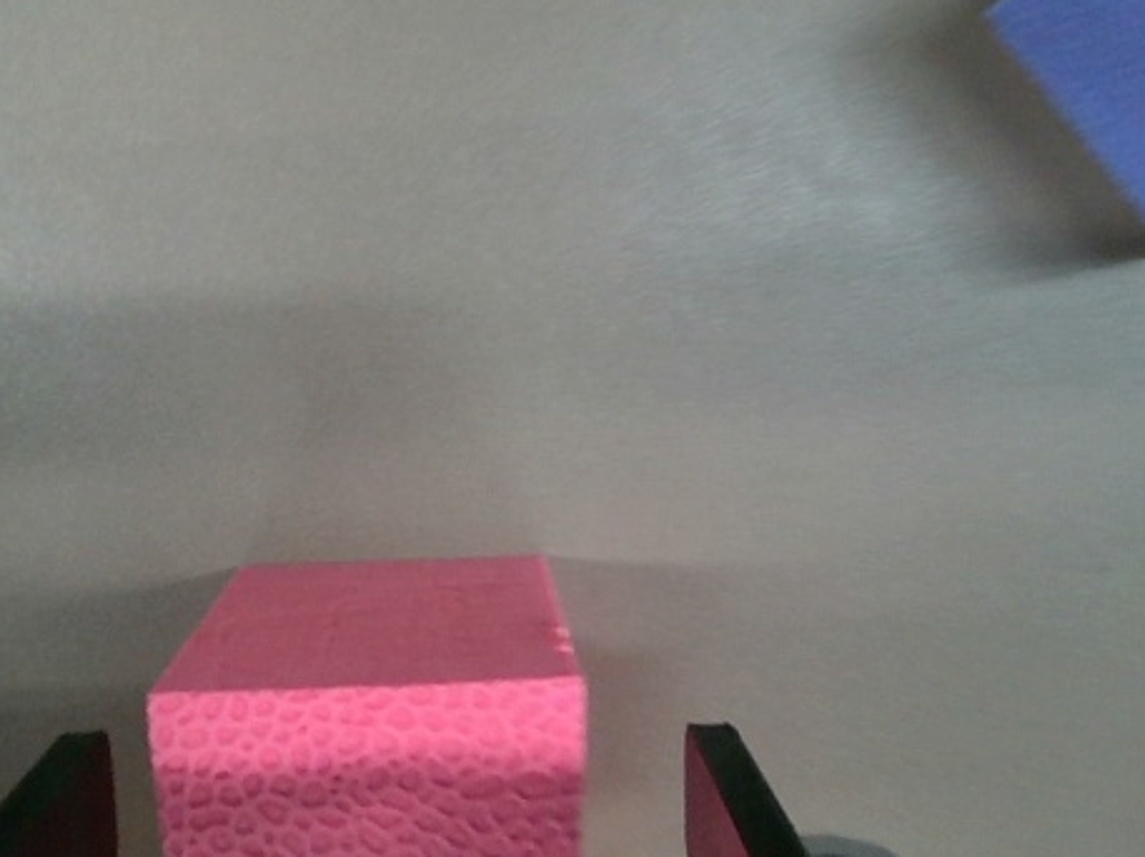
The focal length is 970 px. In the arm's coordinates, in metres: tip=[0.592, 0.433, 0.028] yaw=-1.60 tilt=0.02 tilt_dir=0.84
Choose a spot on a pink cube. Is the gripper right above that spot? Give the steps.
Pink cube: at (369, 778)
Where the gripper would land: (400, 745)
Error right in the image ~ -0.001 m
Error up in the image ~ 0.011 m, ignoring height (the point only appears below the landing spot because of the viewpoint)
Image right, in the arm's axes = (cos(yaw), sin(yaw)) = (cos(-1.60), sin(-1.60)) = (-0.029, -1.000)
Image up, in the arm's axes = (-sin(yaw), cos(yaw)) = (1.000, -0.029)
Move = error right * image right + error up * image up = -0.001 * (-0.029, -1.000) + 0.011 * (1.000, -0.029) = (0.011, 0.001) m
Goal = tip + move = (0.592, 0.433) + (0.011, 0.001) = (0.603, 0.434) m
Length of the move = sqrt(0.011**2 + 0.001**2) = 0.011 m
Lined up (within 0.02 m)? 0.011 < 0.02, so yes
